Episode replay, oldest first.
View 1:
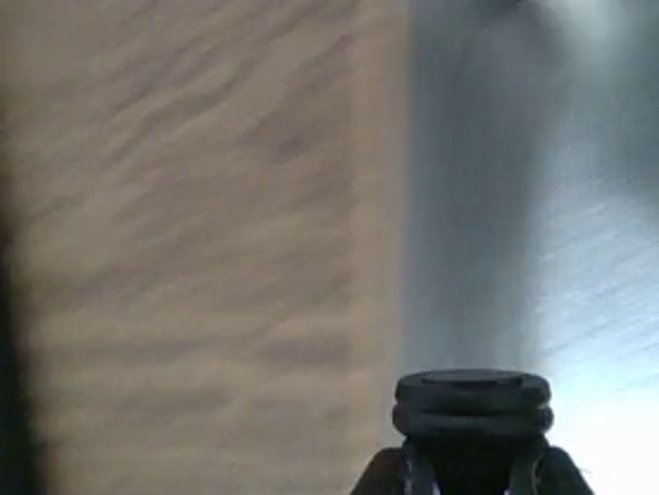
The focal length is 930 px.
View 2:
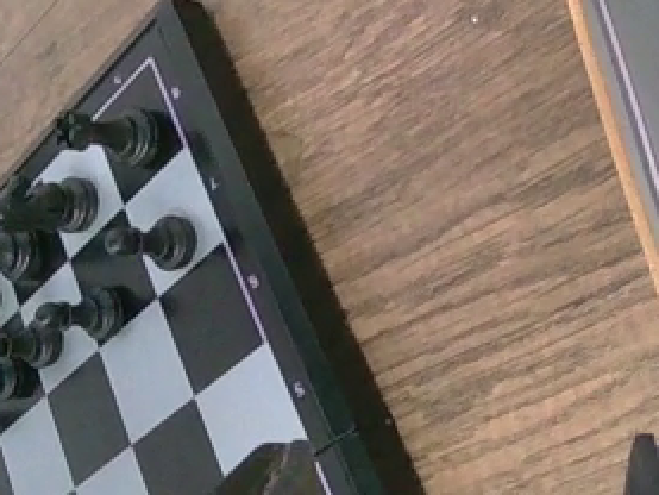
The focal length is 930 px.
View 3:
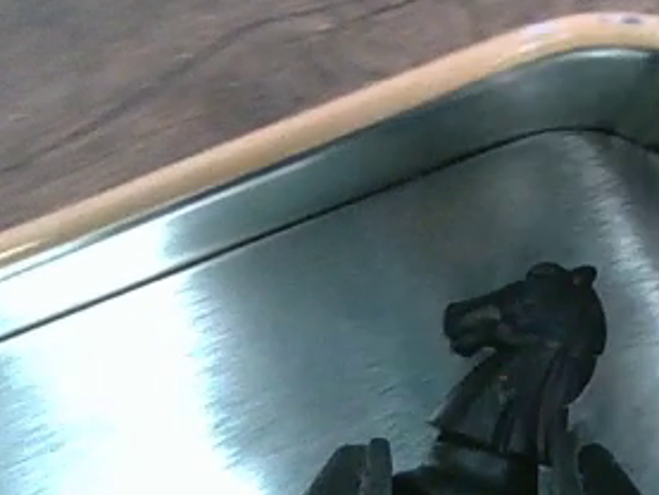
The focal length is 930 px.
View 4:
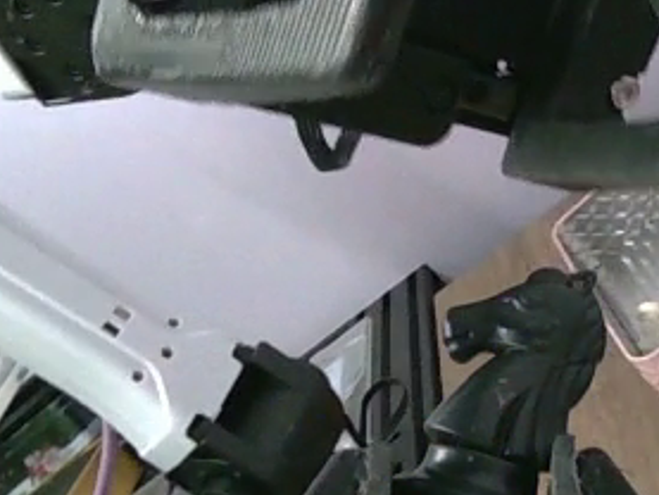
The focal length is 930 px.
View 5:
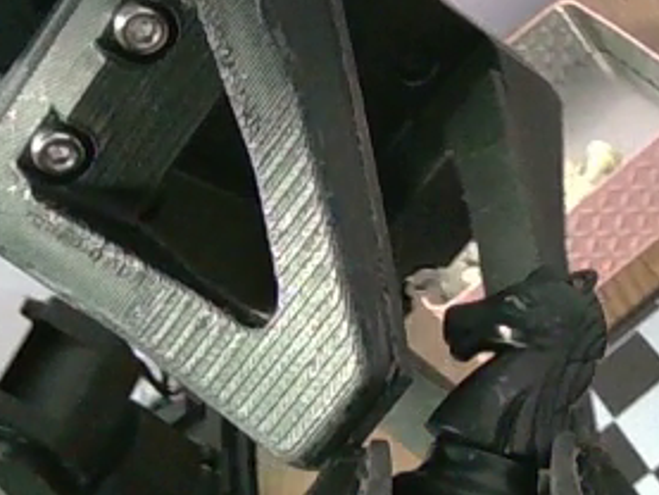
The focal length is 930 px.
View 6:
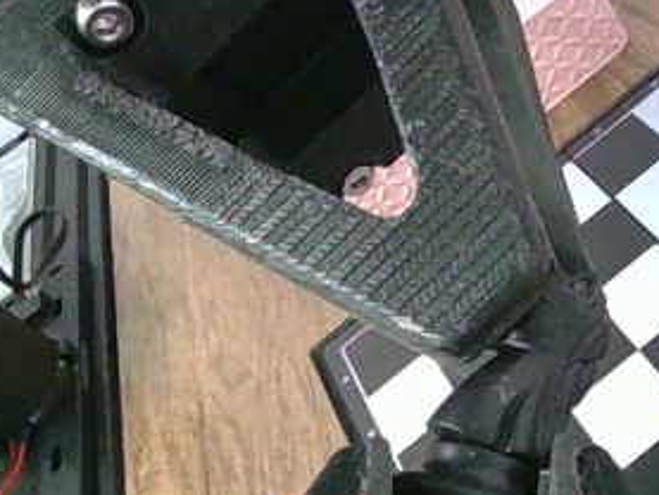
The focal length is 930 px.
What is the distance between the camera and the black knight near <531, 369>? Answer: The black knight near <531, 369> sits about 95 mm away.
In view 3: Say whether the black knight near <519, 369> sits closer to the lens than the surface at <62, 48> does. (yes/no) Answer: Yes.
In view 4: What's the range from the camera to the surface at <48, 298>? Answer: It's about 477 mm away.
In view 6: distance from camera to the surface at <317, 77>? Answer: I'd say 144 mm.
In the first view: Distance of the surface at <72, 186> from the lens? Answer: 234 mm.
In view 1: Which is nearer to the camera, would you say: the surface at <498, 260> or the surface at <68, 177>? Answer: Going with the surface at <498, 260>.
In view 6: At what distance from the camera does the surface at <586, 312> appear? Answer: About 101 mm.
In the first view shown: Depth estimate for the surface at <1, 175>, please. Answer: It's 243 mm away.
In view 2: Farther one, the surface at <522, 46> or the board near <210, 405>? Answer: The board near <210, 405> is the more distant one.
